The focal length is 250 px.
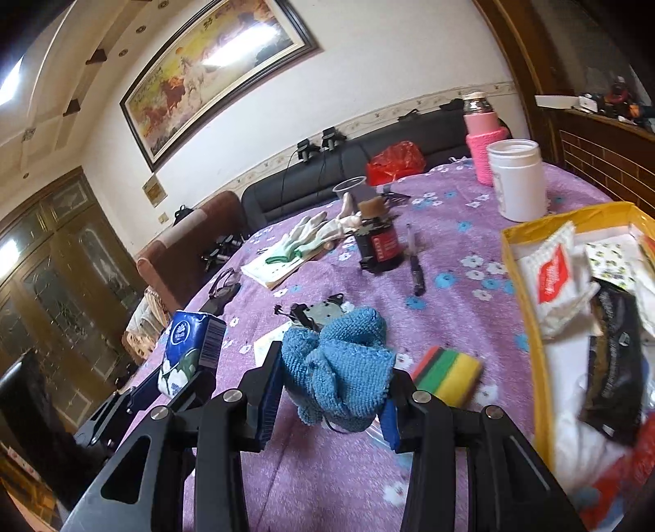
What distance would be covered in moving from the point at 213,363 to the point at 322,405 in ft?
0.364

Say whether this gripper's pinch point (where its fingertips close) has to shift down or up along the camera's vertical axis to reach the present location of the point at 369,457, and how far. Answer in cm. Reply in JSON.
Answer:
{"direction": "down", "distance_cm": 9.4}

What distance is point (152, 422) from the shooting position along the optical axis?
0.058m

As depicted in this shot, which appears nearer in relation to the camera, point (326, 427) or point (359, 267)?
point (326, 427)

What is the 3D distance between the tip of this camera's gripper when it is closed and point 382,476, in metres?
0.109

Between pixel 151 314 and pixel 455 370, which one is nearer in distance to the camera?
pixel 455 370

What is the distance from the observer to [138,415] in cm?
22.9

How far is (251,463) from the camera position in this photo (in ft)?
0.599

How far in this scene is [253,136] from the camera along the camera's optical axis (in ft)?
5.200

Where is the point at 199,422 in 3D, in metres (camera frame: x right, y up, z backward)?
(-0.042, -0.047, -0.068)

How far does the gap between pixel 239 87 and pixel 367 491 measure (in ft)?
6.796

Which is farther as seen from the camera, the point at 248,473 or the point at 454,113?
the point at 454,113

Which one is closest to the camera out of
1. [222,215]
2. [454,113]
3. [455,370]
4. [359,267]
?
[455,370]

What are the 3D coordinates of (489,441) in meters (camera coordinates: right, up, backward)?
(0.050, -0.048, -0.052)

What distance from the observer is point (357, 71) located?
116.7cm

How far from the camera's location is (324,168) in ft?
4.633

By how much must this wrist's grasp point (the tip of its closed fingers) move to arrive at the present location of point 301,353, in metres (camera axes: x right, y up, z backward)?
(-0.010, 0.006, 0.024)

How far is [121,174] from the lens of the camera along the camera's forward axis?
6.459 feet

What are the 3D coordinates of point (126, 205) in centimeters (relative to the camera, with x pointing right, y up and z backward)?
(-236.9, 93.1, -222.6)

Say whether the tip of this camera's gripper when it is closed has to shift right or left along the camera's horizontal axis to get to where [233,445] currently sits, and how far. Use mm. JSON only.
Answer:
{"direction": "left", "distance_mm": 27}

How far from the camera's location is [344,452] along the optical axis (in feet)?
0.540

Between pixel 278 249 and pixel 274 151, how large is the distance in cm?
144.8

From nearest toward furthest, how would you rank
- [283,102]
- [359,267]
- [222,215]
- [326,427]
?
[326,427], [359,267], [283,102], [222,215]

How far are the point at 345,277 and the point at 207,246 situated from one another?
4.862 feet

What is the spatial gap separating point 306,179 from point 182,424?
1.562 meters

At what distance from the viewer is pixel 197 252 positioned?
148.0 cm

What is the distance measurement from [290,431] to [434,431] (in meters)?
0.178
